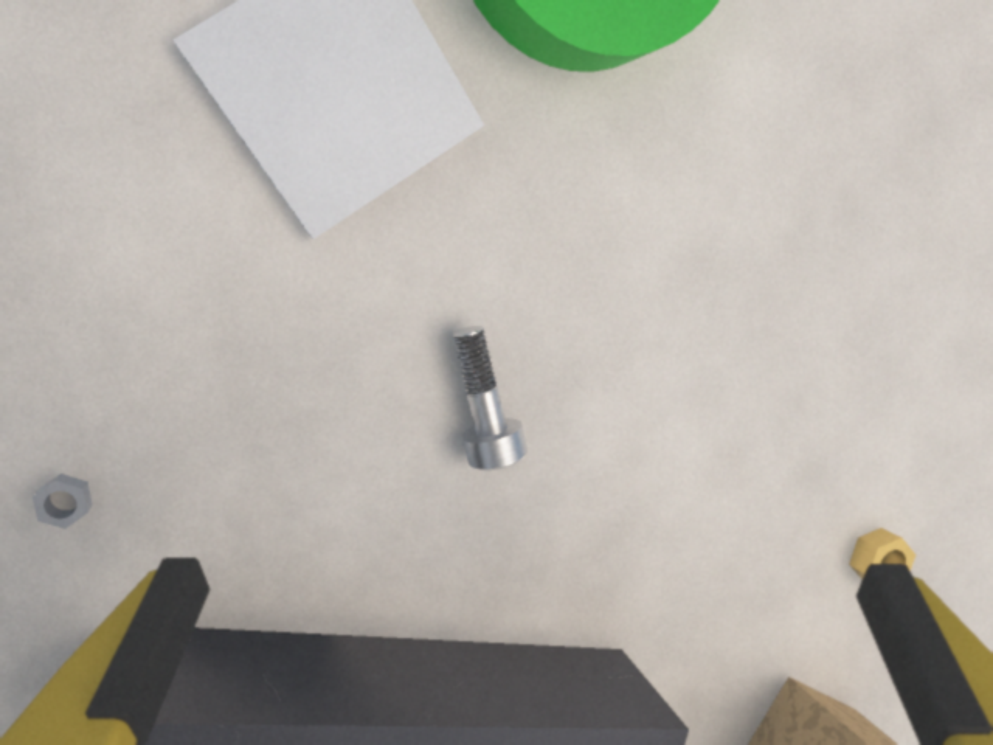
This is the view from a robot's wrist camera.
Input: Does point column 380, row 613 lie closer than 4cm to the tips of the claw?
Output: no
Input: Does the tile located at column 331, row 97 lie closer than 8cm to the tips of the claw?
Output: no
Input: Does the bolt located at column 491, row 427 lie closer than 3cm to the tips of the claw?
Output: no
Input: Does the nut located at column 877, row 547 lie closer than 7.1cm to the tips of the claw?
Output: no
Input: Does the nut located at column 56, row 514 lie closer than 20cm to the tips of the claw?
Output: yes
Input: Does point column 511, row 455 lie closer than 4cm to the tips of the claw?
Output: no
